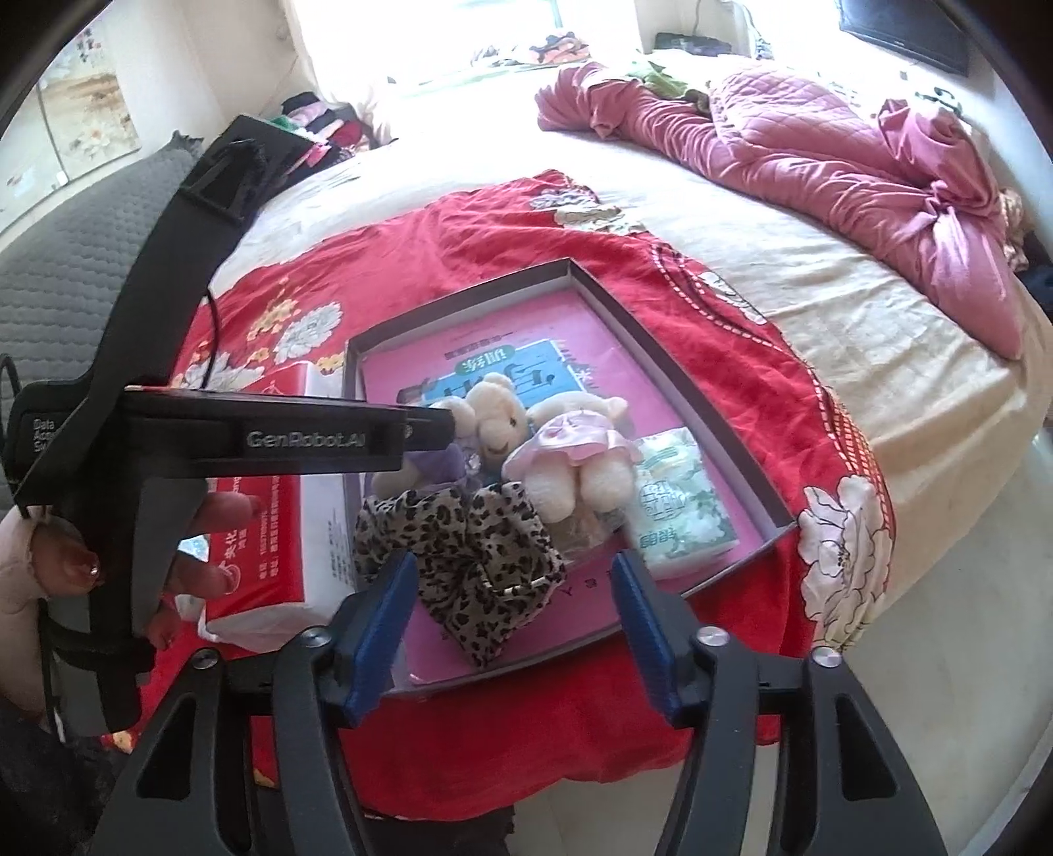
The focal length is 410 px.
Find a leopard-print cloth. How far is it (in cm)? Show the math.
Position in the image: (491, 565)
Opposite edges: (399, 496), (541, 608)
Span in the image = √((541 − 399)² + (608 − 496)²) = 181 px
Real span ≈ 7.6 cm
Depth = focal length × real span ÷ span in the image = 410 × 7.6 ÷ 181 = 17.2 cm
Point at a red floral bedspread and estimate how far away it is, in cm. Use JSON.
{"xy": [473, 750], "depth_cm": 16.9}
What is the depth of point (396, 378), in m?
0.335
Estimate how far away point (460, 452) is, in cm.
20.1
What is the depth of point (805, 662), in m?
0.065
